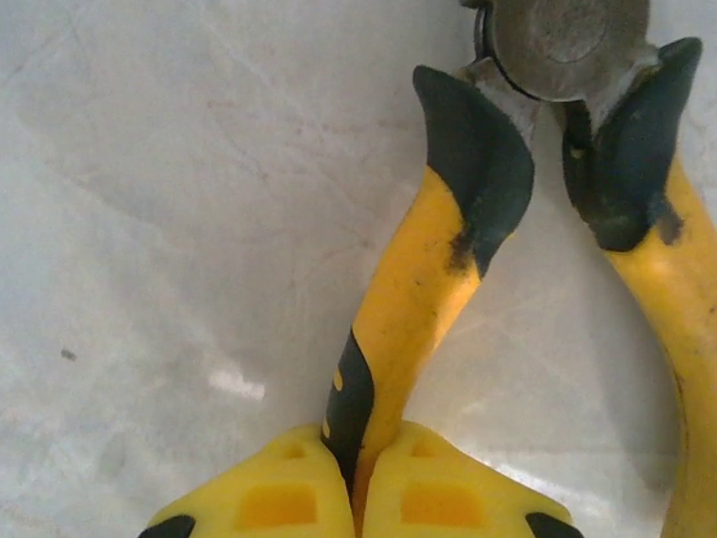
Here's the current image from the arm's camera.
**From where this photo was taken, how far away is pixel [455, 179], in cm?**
6.3 centimetres

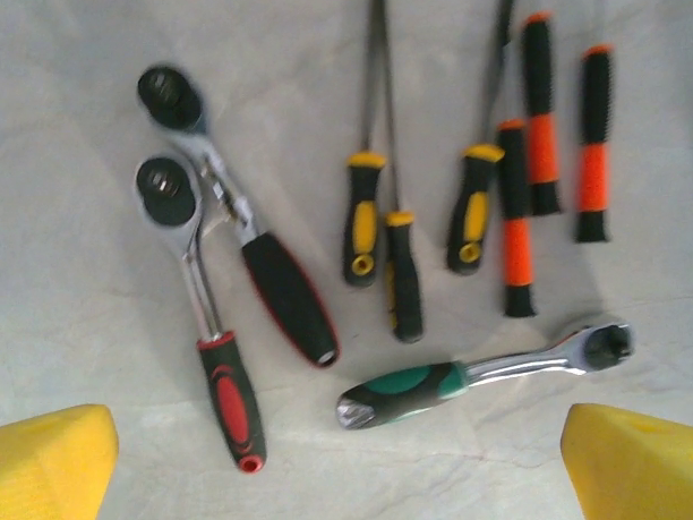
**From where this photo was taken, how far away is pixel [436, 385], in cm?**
21.0 centimetres

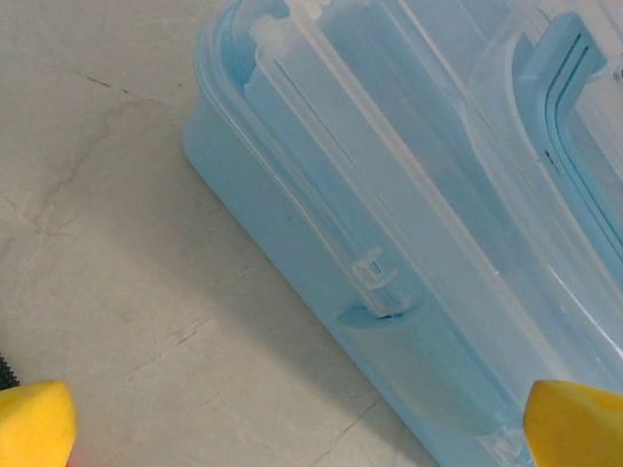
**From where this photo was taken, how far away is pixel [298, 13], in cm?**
13.1 centimetres

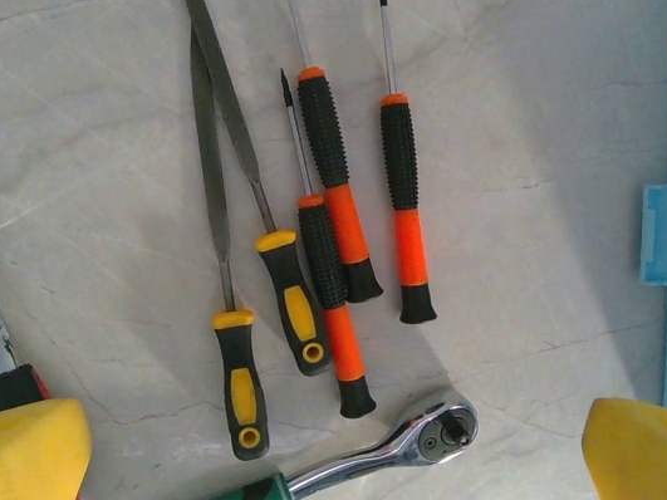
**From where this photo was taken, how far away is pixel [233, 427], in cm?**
19.5 centimetres

